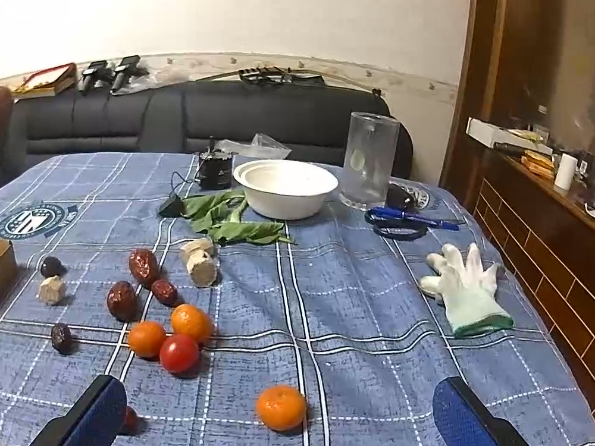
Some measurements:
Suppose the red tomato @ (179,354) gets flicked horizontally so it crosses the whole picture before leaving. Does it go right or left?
Right.
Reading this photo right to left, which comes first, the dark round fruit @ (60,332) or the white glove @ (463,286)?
The white glove.
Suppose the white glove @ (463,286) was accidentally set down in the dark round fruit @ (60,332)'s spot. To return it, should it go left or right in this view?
Right.
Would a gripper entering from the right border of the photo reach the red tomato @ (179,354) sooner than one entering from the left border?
No.
